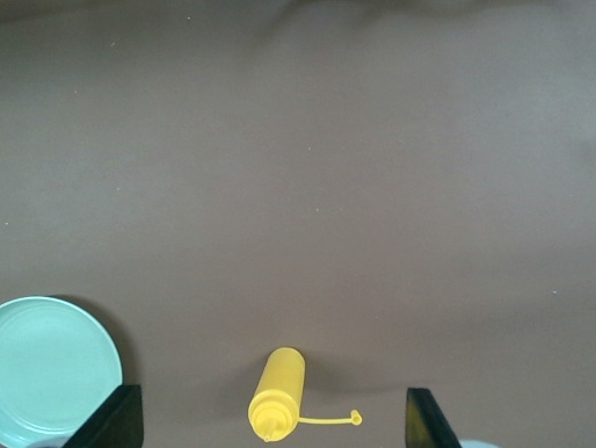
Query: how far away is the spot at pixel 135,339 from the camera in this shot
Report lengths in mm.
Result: The spot at pixel 135,339 sits about 559 millimeters away.
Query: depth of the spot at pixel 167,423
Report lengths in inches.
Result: The spot at pixel 167,423 sits about 22.1 inches away.
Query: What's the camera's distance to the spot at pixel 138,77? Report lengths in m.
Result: That's 0.548 meters.
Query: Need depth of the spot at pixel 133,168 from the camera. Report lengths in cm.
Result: Somewhere near 55.1 centimeters.
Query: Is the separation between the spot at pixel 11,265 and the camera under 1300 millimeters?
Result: Yes
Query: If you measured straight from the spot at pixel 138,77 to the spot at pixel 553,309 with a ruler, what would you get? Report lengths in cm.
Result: Close to 57.6 centimeters.
